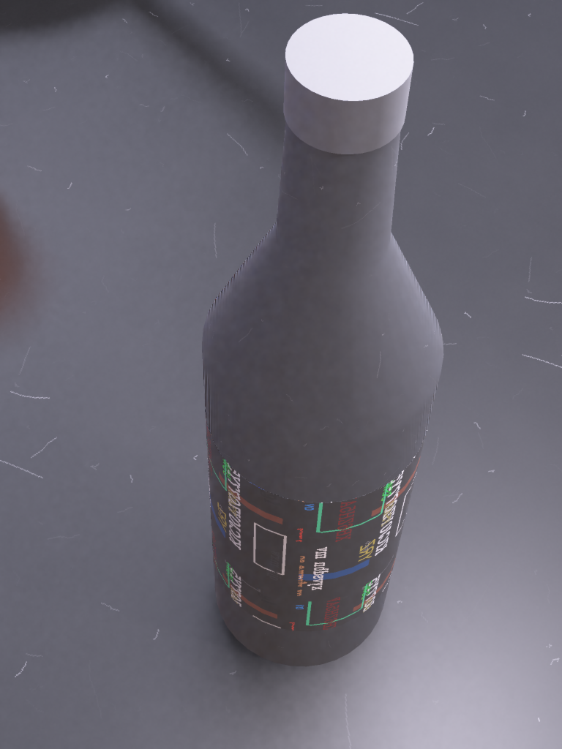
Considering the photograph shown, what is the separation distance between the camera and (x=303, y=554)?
41.1 centimetres

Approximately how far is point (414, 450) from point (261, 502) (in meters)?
0.053

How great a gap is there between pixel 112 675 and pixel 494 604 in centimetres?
16.9

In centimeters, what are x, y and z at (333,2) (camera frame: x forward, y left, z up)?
(74.6, -3.3, 23.5)

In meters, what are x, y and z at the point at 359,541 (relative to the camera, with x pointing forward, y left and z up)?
(0.411, -0.027, -0.058)

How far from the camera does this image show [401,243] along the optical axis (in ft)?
2.089

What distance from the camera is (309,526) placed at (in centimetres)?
39.4

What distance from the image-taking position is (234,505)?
0.407 meters

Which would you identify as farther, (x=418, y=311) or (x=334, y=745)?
(x=334, y=745)

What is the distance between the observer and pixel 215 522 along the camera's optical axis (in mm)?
445

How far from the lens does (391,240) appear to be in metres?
0.330

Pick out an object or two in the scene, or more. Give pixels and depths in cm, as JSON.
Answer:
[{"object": "bottle", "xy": [320, 363], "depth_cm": 33.4}]

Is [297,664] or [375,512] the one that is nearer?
[375,512]

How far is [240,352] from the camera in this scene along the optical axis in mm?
347

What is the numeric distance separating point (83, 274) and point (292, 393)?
304mm

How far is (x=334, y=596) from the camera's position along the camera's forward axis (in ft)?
1.459

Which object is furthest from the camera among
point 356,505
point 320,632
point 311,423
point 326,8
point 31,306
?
point 326,8

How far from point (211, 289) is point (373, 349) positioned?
0.953 feet
